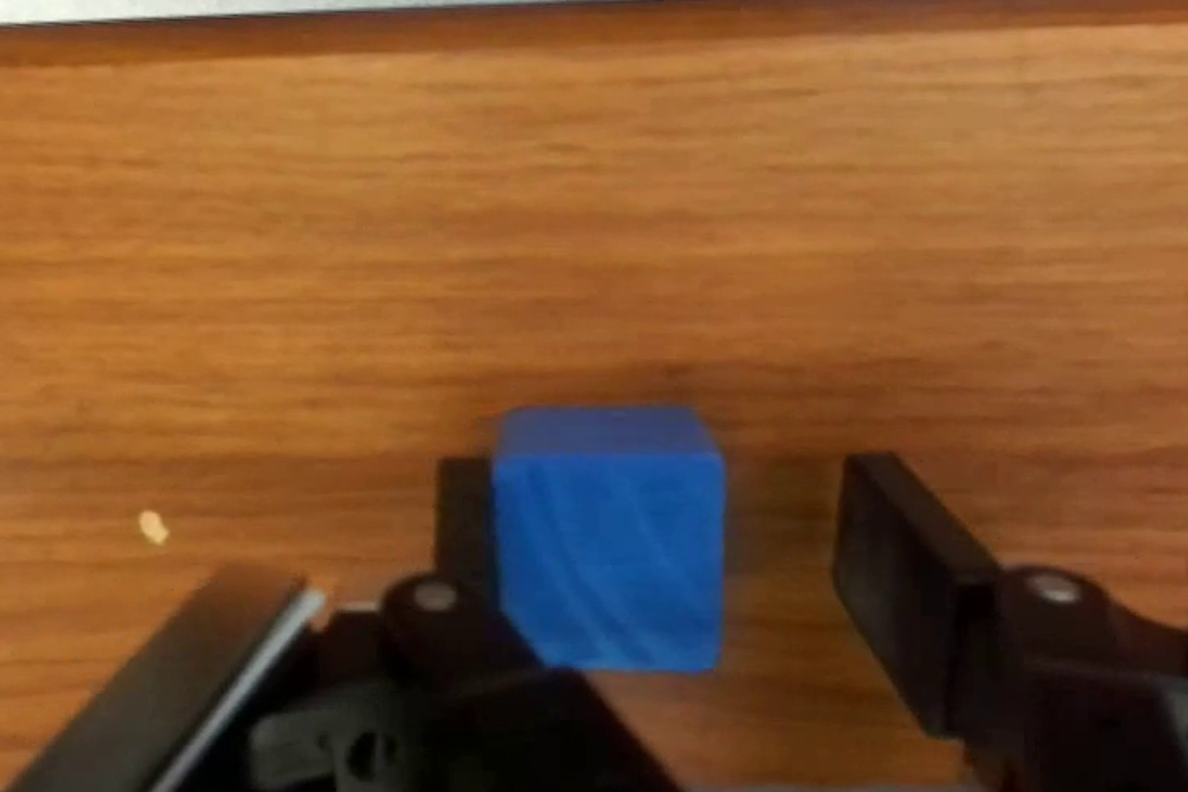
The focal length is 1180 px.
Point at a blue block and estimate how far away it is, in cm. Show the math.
Position in the image: (607, 475)
Opposite edges: (609, 408), (609, 668)
Span in the image = 668 − 408 = 260 px
True span ≈ 3.7 cm
Distance = focal length × true span / span in the image = 1180 × 3.7 / 260 = 16.8 cm
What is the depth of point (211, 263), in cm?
18.1
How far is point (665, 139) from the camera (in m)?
0.17
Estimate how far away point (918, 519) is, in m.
0.14
